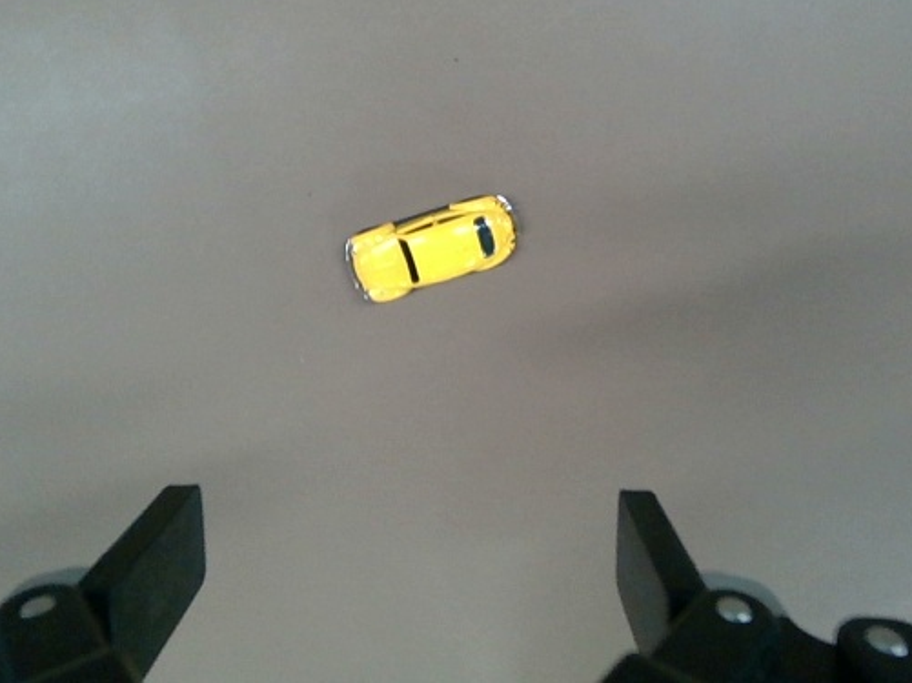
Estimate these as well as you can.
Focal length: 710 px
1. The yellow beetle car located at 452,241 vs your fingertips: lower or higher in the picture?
higher
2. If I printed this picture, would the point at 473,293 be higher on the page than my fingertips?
yes
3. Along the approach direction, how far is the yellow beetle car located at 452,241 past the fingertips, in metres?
0.285
